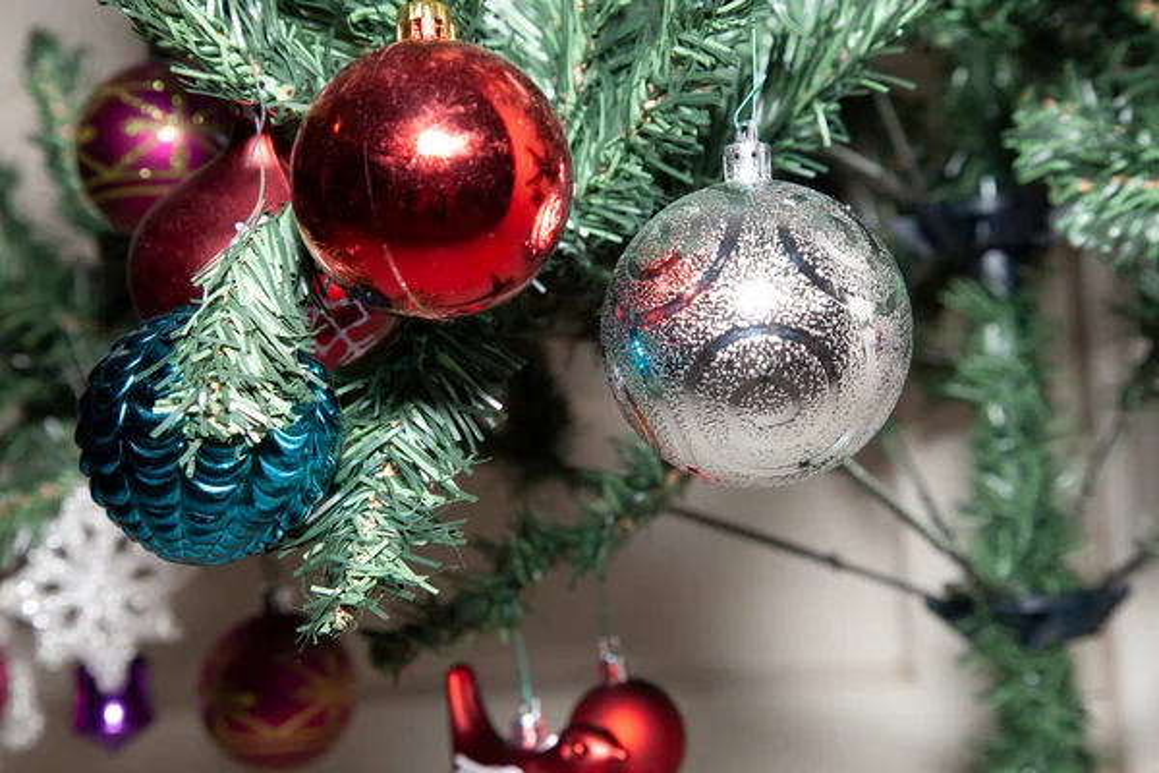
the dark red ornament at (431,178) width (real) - 2.4 in
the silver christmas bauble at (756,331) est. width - 2.8 in
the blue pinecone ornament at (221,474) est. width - 2.3 in
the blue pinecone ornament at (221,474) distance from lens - 17.0 in
